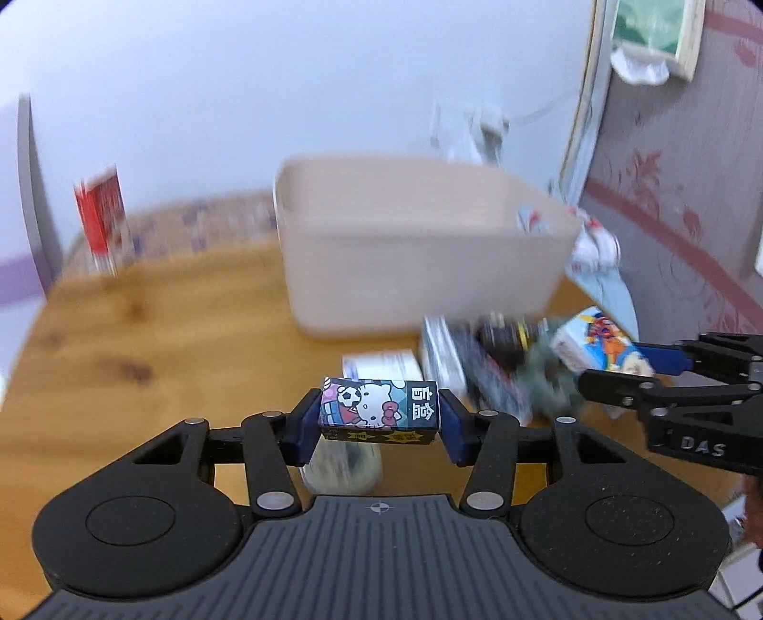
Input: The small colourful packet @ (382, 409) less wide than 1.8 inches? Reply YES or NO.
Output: YES.
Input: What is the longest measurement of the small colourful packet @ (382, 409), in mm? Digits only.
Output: 45
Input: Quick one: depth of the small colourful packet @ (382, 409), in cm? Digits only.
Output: 13.1
